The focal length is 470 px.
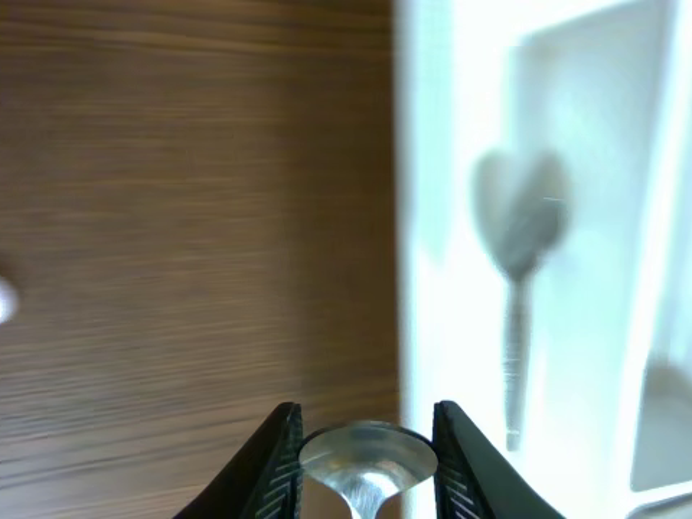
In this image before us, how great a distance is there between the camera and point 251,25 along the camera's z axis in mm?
168

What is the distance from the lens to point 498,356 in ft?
0.712

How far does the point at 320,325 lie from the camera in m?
0.200

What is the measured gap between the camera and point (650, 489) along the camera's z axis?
193 millimetres

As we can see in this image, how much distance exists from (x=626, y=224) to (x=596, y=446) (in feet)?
0.310

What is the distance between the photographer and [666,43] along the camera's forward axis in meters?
0.145

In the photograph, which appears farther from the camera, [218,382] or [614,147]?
[218,382]

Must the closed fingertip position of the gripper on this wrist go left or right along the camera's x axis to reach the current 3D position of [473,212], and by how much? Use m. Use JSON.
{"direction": "right", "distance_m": 0.050}

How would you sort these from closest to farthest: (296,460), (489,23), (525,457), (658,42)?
(296,460), (658,42), (489,23), (525,457)

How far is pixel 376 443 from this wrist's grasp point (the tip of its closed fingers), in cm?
0.4

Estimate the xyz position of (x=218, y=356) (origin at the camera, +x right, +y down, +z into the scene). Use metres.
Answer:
(-0.052, 0.040, 0.195)

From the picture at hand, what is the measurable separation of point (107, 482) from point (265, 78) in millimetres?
176

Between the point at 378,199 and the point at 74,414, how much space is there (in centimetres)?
14.8

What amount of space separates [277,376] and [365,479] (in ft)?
0.363

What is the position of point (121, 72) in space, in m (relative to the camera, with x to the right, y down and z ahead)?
(-0.077, -0.064, 0.165)

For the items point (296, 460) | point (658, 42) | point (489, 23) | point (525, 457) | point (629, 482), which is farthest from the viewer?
point (525, 457)

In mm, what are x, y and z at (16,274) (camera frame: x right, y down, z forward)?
(-119, 6, 174)

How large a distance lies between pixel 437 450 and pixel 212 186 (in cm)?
13.0

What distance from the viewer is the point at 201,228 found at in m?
0.182

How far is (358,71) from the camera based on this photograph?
0.178 metres

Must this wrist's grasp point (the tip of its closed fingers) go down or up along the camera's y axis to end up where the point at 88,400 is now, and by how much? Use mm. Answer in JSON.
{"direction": "down", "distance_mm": 22}

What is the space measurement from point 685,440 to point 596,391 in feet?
0.229

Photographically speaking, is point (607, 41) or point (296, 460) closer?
point (296, 460)

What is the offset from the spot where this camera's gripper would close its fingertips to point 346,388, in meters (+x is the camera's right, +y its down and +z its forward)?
(-0.004, 0.024, 0.114)

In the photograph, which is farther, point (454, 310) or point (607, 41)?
point (454, 310)

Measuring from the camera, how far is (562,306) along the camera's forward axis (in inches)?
7.70

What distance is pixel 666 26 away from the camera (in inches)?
5.62
